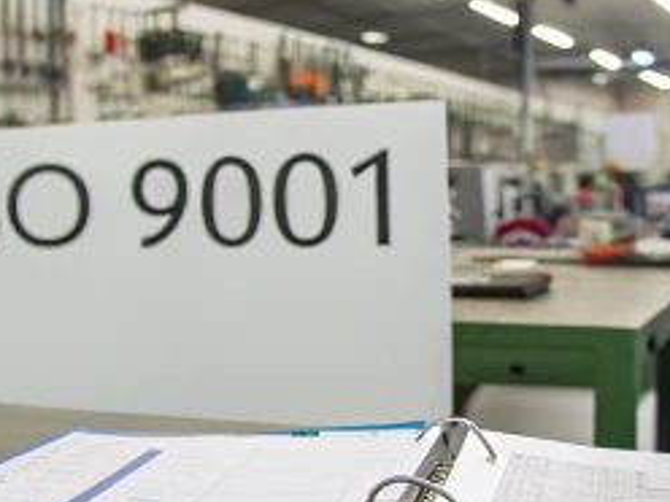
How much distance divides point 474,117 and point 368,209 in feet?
23.2

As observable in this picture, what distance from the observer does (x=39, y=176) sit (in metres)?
1.18

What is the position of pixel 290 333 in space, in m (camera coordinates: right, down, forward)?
(-0.05, 0.10, 1.06)

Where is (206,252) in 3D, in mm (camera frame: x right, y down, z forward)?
(-148, 2, 1099)

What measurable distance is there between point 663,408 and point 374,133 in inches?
60.3

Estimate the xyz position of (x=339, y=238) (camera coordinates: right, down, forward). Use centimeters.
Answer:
(1, -1, 103)

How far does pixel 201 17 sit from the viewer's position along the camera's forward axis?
573 centimetres

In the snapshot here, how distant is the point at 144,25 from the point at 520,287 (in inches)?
176

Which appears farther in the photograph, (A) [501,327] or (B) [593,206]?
(B) [593,206]

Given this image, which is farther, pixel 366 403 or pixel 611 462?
pixel 366 403

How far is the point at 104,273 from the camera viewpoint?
1.14 meters

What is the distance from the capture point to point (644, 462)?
56 centimetres

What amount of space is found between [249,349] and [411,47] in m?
11.6

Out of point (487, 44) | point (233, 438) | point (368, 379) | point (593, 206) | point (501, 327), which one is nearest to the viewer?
point (233, 438)

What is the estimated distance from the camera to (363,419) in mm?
1042

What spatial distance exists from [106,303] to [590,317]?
68 centimetres

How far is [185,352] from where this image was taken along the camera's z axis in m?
1.11

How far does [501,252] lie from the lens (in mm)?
2745

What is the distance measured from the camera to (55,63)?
492 centimetres

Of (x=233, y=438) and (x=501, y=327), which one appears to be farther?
(x=501, y=327)

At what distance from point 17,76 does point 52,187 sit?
3911 mm

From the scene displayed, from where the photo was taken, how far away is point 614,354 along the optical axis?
1217 millimetres

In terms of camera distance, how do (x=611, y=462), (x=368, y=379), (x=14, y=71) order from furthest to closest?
(x=14, y=71) > (x=368, y=379) > (x=611, y=462)
